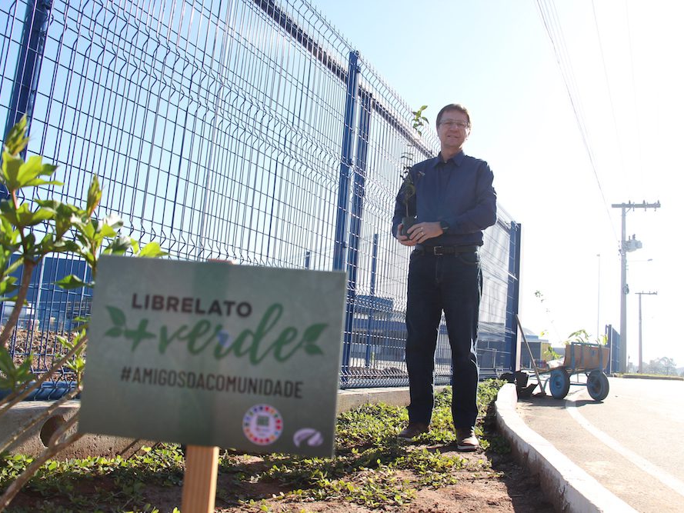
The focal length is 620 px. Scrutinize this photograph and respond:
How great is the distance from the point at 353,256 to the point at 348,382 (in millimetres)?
1087

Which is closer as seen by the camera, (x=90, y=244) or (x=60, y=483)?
(x=90, y=244)

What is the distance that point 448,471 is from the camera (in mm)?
3169

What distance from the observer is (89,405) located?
128cm

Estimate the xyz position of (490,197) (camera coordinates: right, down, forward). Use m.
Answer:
(1.00, -0.40, 4.13)

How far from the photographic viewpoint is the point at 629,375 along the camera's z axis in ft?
106

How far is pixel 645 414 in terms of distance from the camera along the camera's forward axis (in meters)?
7.11

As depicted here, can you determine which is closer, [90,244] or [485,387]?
[90,244]

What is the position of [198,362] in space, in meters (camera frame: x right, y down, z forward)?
(-0.29, 0.21, 1.25)

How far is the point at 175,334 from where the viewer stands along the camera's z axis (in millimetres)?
1274

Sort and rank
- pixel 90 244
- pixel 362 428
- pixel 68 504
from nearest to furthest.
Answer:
pixel 90 244, pixel 68 504, pixel 362 428

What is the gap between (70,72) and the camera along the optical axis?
2.95 m

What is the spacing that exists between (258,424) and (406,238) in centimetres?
305

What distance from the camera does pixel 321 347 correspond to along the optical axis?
1.25 metres

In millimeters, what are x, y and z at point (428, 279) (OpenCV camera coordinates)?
(588, 156, 4168)

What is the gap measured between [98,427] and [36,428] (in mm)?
1686

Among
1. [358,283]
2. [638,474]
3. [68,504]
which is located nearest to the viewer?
[68,504]

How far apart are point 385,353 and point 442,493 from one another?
128 inches

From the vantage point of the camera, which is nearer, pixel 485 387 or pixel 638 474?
pixel 638 474

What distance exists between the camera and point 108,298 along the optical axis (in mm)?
1303

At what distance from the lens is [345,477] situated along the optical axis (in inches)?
121

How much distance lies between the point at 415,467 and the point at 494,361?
747 centimetres

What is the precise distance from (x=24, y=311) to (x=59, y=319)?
6.2 inches
